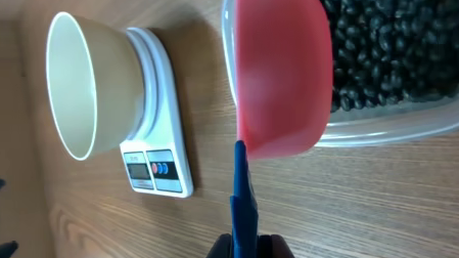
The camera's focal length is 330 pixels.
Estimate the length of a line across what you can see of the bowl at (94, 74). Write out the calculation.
Physical size ~ 14.3 cm
Opposite edges: (84, 19), (106, 151)
Size in the image = sqrt((106 - 84)**2 + (151 - 19)**2) = 134 px
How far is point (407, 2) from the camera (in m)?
0.167
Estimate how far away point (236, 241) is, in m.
0.076
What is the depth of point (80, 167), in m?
0.722
